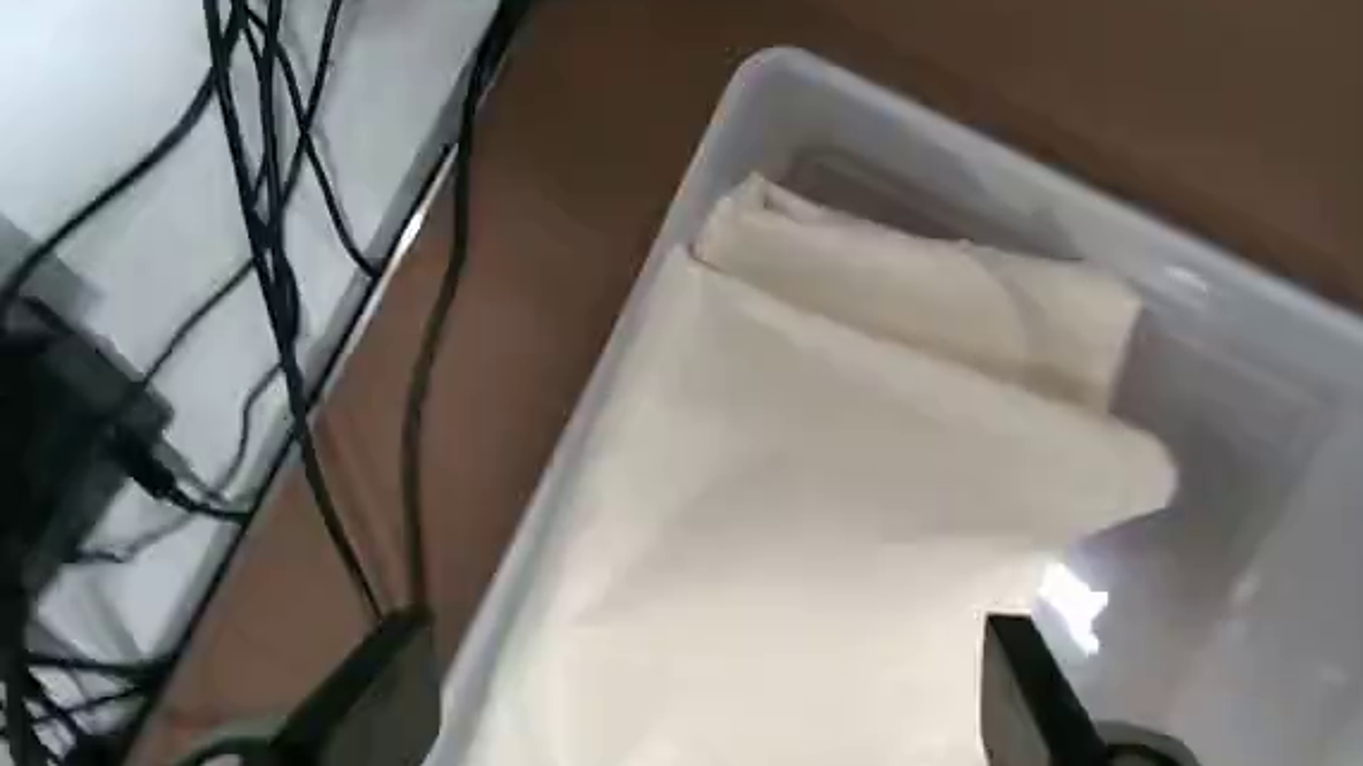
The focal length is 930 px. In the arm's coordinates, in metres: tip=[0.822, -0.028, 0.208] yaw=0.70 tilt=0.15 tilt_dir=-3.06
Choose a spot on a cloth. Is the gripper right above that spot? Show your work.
Cloth: pixel (850, 445)
Going straight down, the gripper lands at: (797, 484)
Offset right in the picture ≈ 0.016 m
Offset up in the picture ≈ 0.011 m
Picture right, in the arm's axes = (cos(yaw), sin(yaw)) = (cos(0.70), sin(0.70)) = (0.765, 0.644)
Picture up, in the arm's axes = (-sin(yaw), cos(yaw)) = (-0.644, 0.765)
Move = offset right * picture right + offset up * picture up = 0.016 * (0.765, 0.644) + 0.011 * (-0.644, 0.765) = (0.005, 0.019) m
Target = tip + move = (0.822, -0.028) + (0.005, 0.019) = (0.827, -0.009) m
Distance to move = sqrt(0.005^2 + 0.019^2) = 0.01965 m
Lined up (within 0.02 m)? 0.01965 < 0.02, so yes
